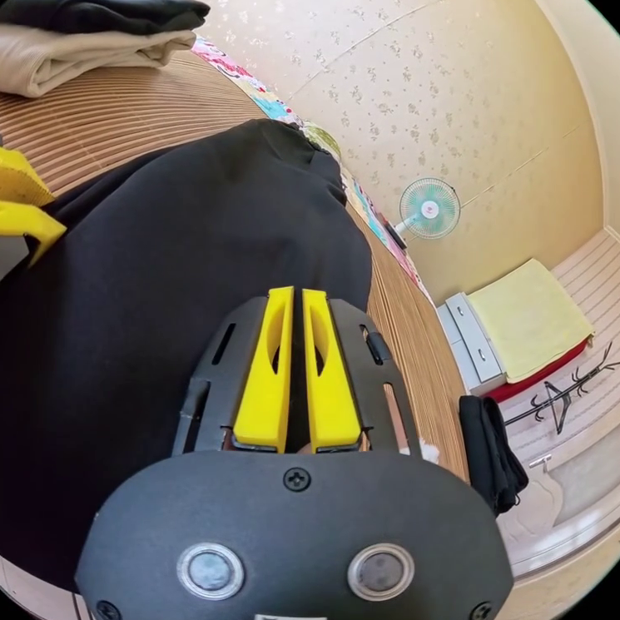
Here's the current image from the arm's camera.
Work out how far the spot at pixel <235, 236> is from the camera's viewpoint. Reply in plain English.
Answer: The camera is separated from the spot at pixel <235, 236> by 0.16 metres.
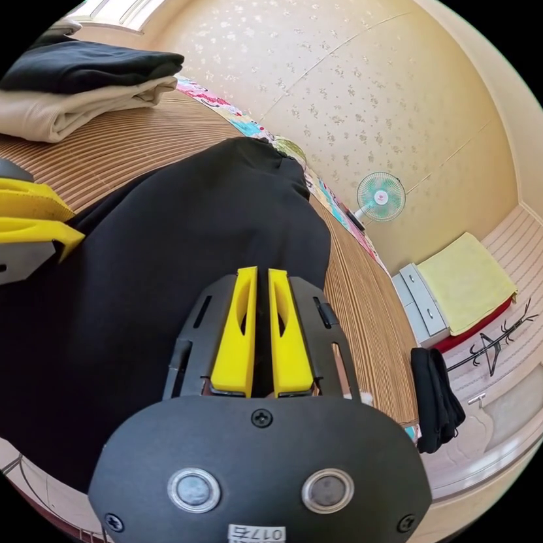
Work out how far the spot at pixel <106, 336> is from the camera's viewpoint. Reply in plain English.
Answer: The camera is separated from the spot at pixel <106, 336> by 0.07 metres.
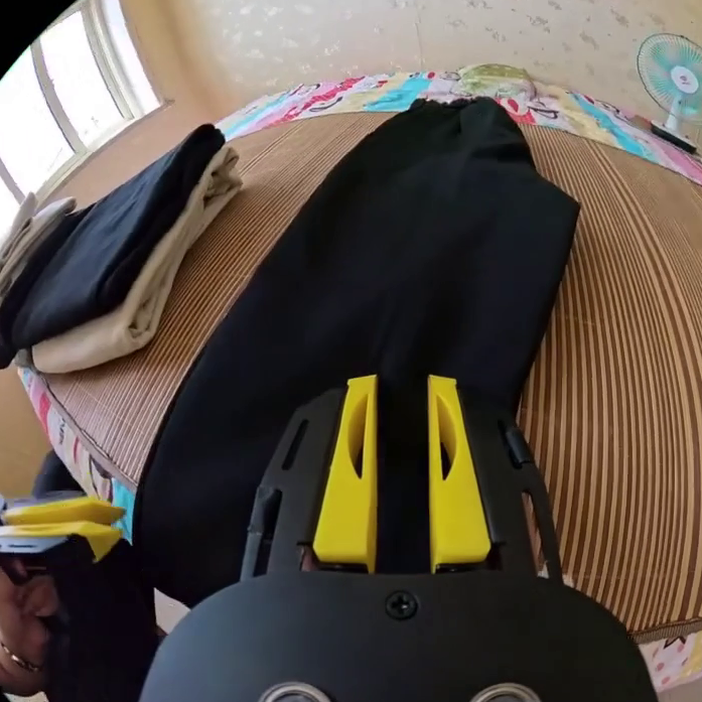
Work out how far the spot at pixel <334, 632> is from the camera's viewpoint. Reply in plain English.
Answer: The camera is separated from the spot at pixel <334, 632> by 0.03 metres.
